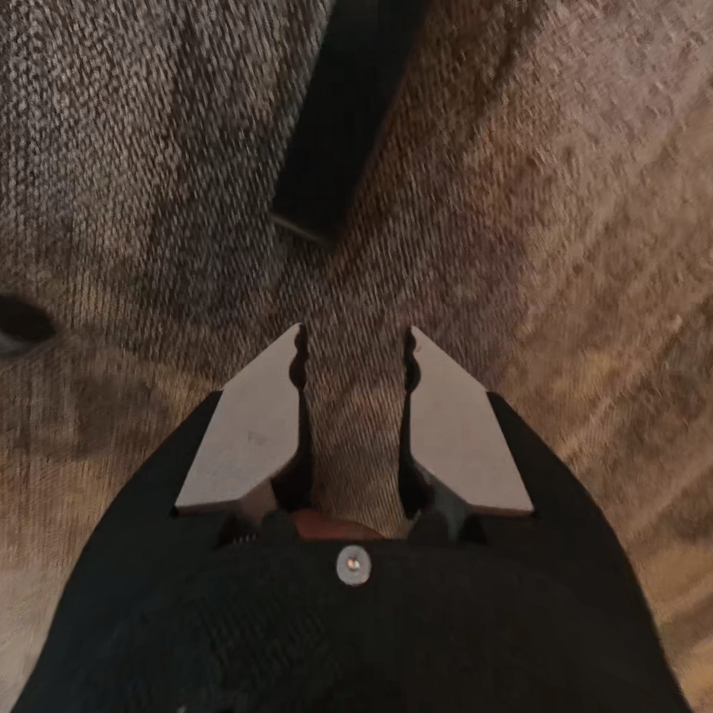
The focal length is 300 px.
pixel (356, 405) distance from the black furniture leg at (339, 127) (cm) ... 32.0
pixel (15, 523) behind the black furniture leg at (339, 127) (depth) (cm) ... 21.3
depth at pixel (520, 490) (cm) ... 6.5
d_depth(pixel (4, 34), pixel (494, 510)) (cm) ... 19.6
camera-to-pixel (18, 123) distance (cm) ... 28.3
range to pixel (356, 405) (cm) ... 42.8
